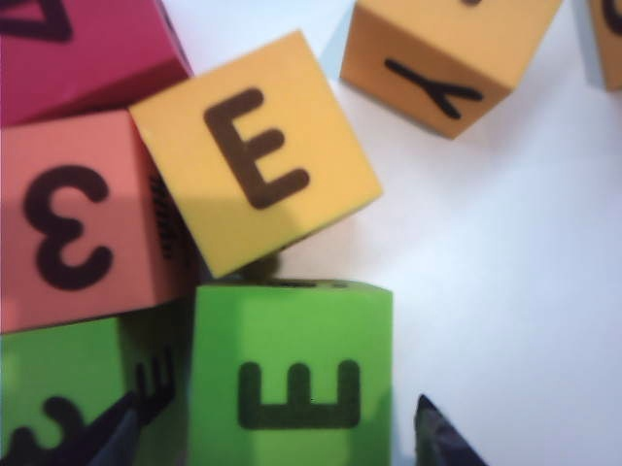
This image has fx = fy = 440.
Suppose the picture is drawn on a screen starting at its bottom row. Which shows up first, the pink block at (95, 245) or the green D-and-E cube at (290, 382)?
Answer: the green D-and-E cube
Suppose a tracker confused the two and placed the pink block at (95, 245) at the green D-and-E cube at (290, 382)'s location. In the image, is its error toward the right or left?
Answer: right
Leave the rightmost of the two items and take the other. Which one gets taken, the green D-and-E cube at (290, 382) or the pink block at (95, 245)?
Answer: the pink block
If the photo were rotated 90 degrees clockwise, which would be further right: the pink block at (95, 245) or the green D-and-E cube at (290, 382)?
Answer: the pink block
